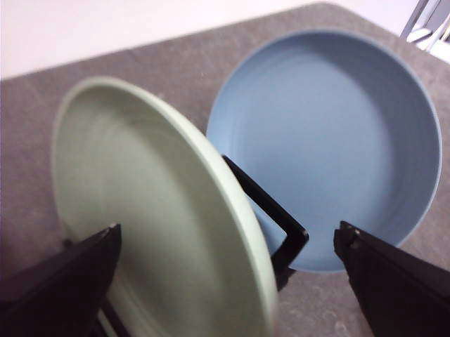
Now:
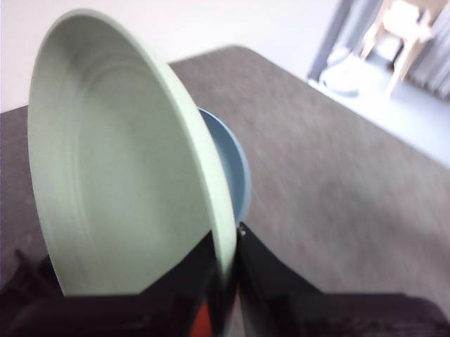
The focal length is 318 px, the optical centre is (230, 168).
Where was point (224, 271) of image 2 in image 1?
on the gripper
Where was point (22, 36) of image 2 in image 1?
out of view
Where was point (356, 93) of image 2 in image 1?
hidden
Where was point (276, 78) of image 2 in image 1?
[380, 39]
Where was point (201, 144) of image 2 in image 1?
moved
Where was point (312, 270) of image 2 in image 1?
out of view
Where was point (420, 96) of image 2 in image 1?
out of view
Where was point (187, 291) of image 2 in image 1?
on the gripper
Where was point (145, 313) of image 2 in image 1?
on the gripper
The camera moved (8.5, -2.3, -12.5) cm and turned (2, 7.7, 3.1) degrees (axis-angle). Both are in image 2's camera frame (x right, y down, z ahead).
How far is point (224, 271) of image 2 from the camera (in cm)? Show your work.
Same point in image 1: it moves with the camera, so can't triangulate
Depth by eye ~ 10.2 cm
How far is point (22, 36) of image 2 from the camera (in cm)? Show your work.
Same point in image 1: out of view, so can't triangulate
Depth by eye ~ 52.1 cm
